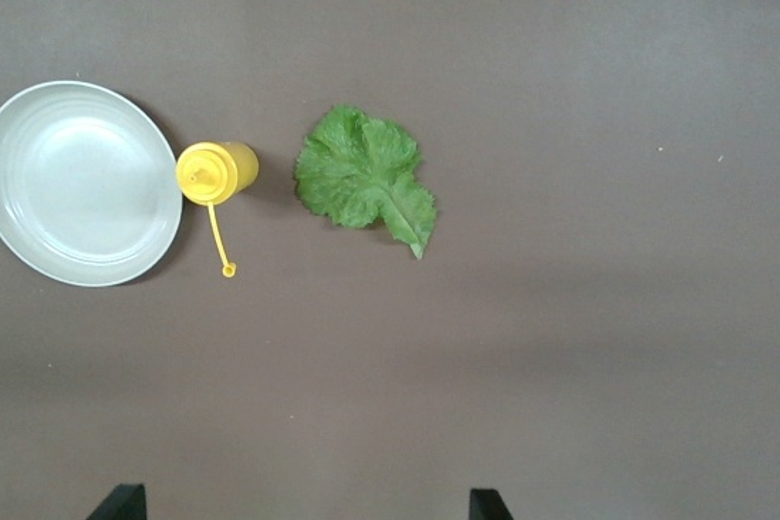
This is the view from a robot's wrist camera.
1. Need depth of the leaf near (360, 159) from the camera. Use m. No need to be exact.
The depth is 0.54 metres.
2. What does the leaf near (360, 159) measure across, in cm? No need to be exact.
Approximately 14 centimetres.
